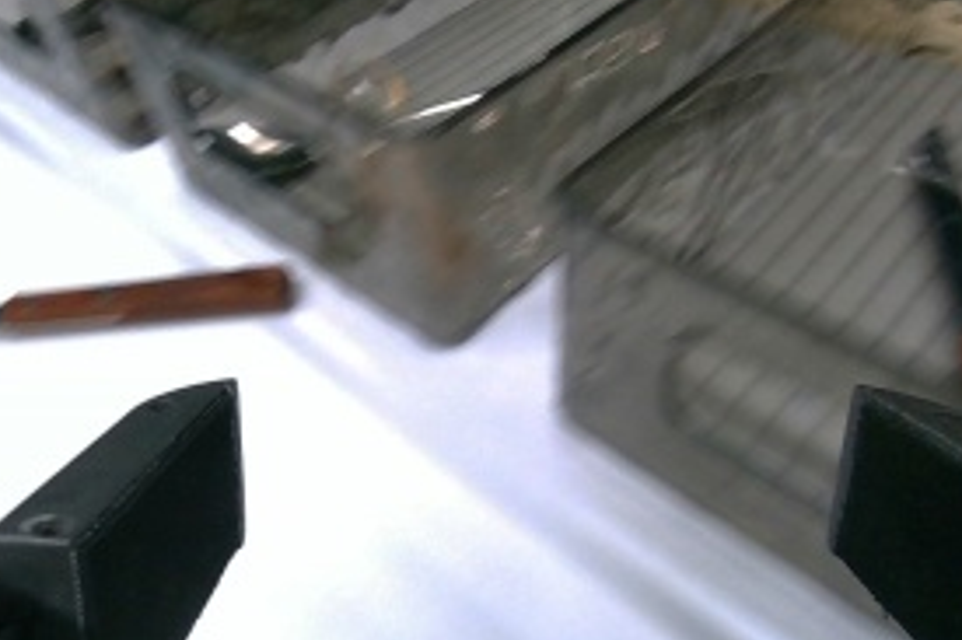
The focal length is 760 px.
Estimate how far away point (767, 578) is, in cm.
18.1
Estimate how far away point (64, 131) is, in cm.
33.9
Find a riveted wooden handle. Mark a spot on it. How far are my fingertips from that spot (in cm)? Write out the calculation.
Where the fingertips would meet: at (521, 408), depth ≈ 11.2 cm
Riveted wooden handle: at (232, 292), depth ≈ 24.9 cm
Ahead = object depth − fingertip depth = 24.9 − 11.2 = 13.7 cm
Right of the fingertips ≈ -8.4 cm
Down from the fingertips ≈ -3.0 cm
Distance = √(ahead² + right² + down²) = √(13.7² + (-8.4)² + (-3.0)²) = 16.3 cm
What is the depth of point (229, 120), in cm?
23.6
